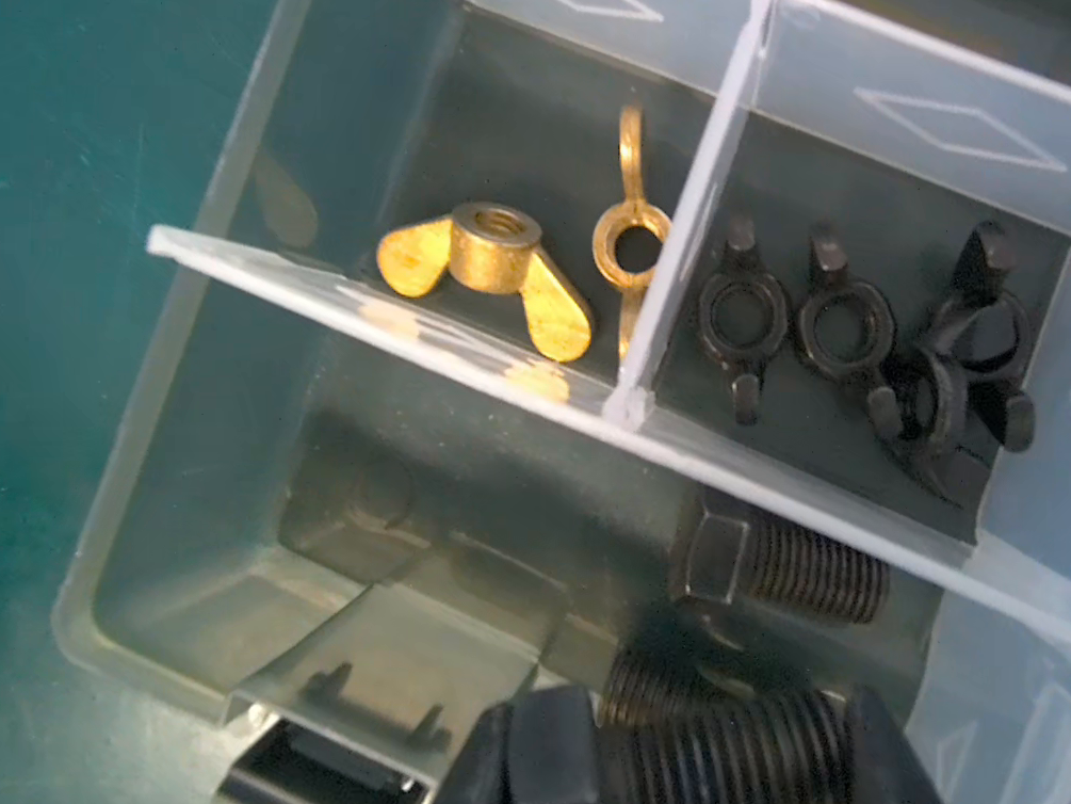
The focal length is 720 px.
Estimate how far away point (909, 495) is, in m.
0.151
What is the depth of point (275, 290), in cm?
10.1
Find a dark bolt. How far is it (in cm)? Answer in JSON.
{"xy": [745, 555], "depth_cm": 13.6}
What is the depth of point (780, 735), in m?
0.084
